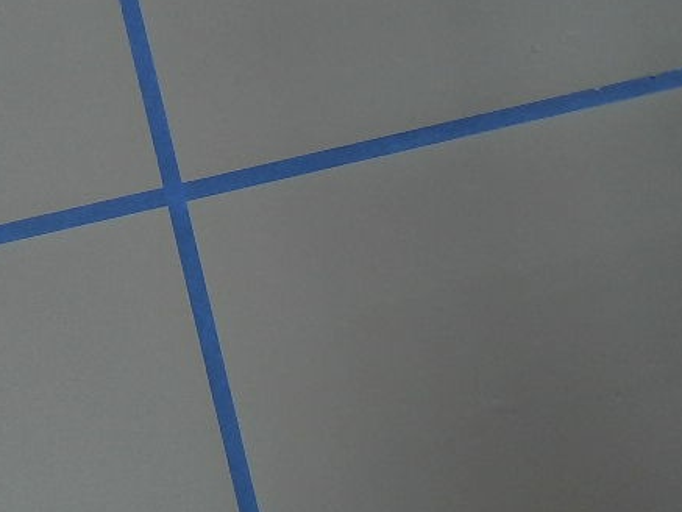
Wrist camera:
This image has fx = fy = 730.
(1) I want to know how far the surface at (325,312) is from the camera. [centimeters]
Solution: 38.6 centimeters
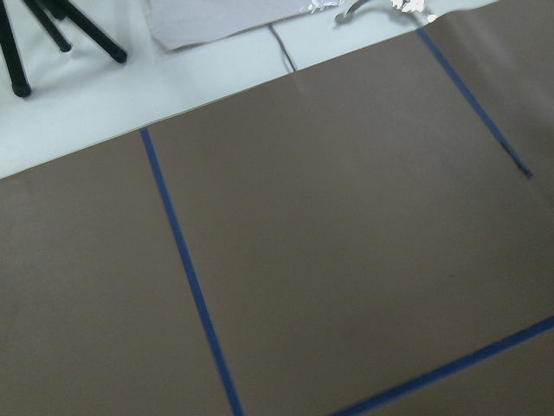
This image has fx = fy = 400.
(2) I want to know how far the surface at (551,53) is from the camera. [centimeters]
Solution: 53.5 centimeters
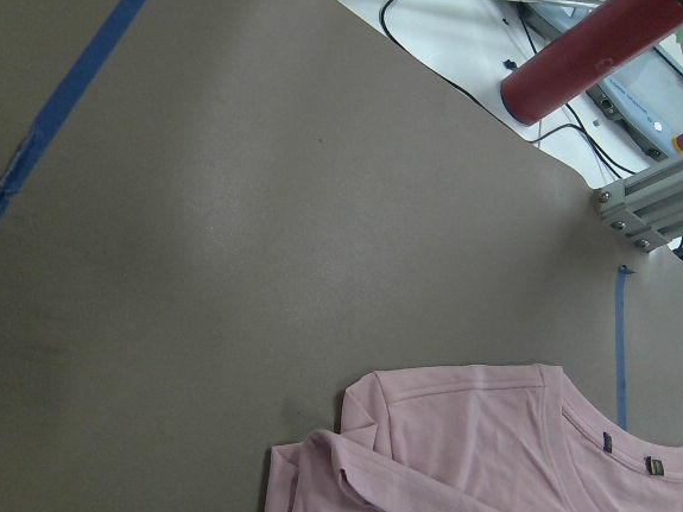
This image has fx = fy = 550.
(3) I want to know how far the surface at (65,372) is from the camera. [centimeters]
Solution: 21.4 centimeters
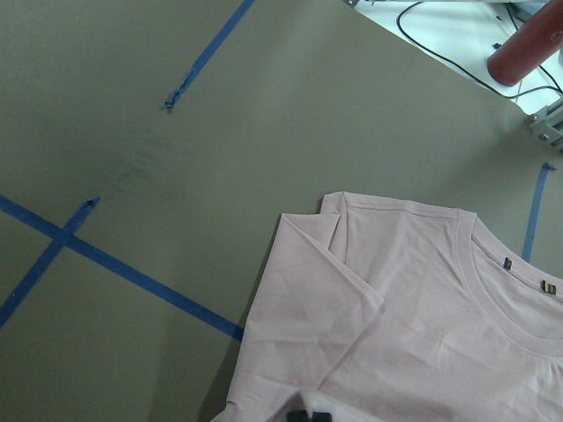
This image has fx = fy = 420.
(4) I want to know how far the surface at (177,98) is from the camera. [centimeters]
Solution: 40.7 centimeters
